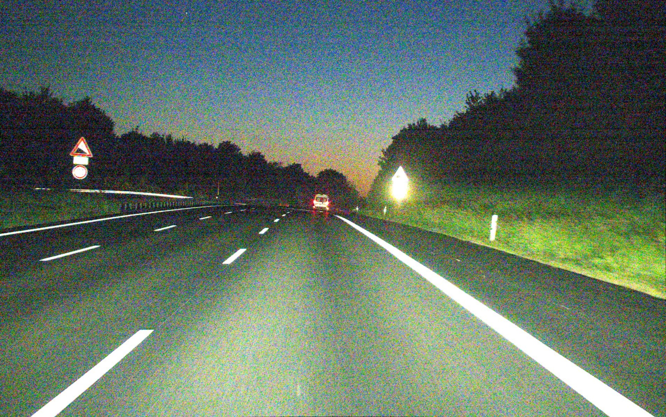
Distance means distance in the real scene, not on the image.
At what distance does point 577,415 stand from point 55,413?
357 cm

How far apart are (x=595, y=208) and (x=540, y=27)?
90.1 ft

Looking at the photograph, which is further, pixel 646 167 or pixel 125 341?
pixel 646 167

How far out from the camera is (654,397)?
8.92 meters

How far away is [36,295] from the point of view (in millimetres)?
16624

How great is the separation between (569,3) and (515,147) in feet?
31.4

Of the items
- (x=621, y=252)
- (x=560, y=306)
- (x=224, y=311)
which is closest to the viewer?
(x=224, y=311)

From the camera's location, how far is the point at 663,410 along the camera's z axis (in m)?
8.22

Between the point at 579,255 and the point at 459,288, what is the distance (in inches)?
359

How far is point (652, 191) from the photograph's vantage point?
107 ft

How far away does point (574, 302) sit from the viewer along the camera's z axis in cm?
1652

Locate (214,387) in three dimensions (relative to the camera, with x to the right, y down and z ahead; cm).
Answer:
(-90, 141, 921)

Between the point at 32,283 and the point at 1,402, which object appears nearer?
the point at 1,402

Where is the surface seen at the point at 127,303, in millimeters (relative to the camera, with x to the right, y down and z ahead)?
(-2654, 1286, 15523)

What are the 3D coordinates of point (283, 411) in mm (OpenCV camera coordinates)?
(-324, 1408, 8163)

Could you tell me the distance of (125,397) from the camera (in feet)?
28.7

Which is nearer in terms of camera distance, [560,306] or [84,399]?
[84,399]

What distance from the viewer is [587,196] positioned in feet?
125

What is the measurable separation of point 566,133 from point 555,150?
108 inches

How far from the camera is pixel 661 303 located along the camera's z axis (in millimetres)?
16538

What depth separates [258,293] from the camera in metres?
17.3

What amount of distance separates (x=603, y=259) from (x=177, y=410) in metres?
17.8

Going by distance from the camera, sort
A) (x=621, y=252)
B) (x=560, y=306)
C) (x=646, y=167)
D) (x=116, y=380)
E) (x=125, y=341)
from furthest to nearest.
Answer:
(x=646, y=167), (x=621, y=252), (x=560, y=306), (x=125, y=341), (x=116, y=380)
